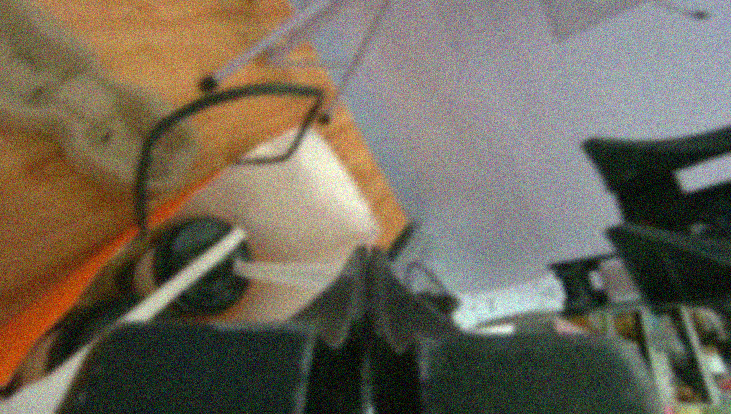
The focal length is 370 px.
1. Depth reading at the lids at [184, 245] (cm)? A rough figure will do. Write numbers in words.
thirty-one centimetres
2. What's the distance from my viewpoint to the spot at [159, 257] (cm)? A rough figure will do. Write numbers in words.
thirty centimetres
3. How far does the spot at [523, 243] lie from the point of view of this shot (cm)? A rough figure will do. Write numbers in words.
eighty-two centimetres
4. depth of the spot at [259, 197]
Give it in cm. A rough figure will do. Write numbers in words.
thirty-three centimetres
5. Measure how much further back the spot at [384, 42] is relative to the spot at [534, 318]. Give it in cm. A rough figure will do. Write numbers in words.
sixteen centimetres
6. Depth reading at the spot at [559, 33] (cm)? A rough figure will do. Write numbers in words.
forty-seven centimetres
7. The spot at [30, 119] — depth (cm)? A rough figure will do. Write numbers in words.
thirty-one centimetres
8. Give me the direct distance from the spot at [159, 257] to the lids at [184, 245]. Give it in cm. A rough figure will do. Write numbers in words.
two centimetres
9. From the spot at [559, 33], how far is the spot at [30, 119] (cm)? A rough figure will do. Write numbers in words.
fifty-seven centimetres
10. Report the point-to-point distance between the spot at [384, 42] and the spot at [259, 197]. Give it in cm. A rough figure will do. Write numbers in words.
fifty-six centimetres
